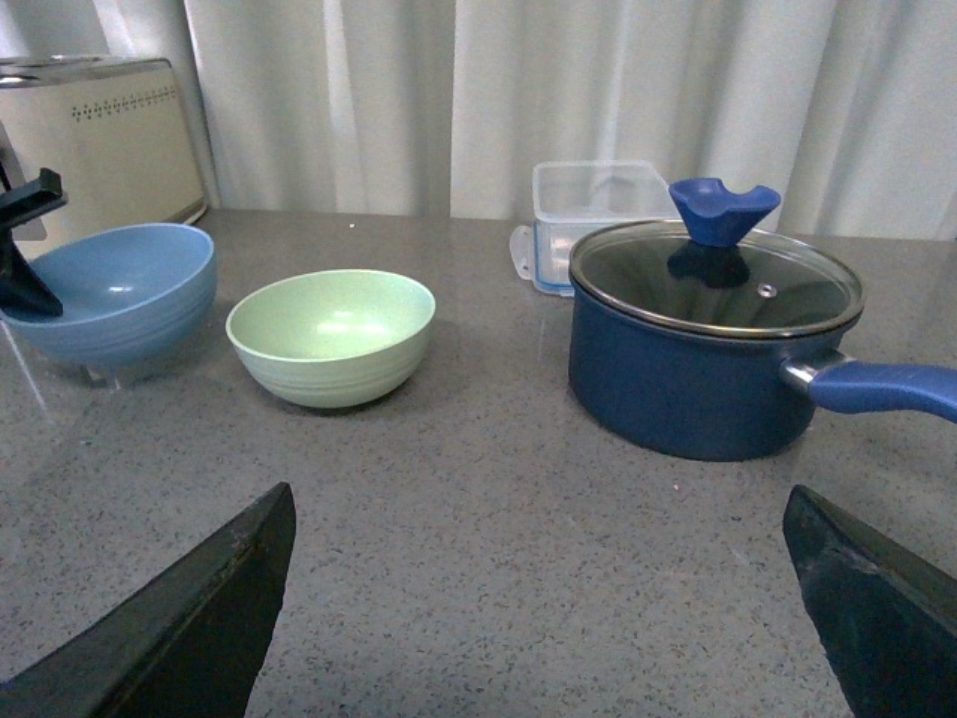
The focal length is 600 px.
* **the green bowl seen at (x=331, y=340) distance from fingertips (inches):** 14
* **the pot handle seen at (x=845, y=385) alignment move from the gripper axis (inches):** right 6, down 3
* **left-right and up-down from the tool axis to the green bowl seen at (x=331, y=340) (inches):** left 5, down 5
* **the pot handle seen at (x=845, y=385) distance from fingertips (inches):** 9
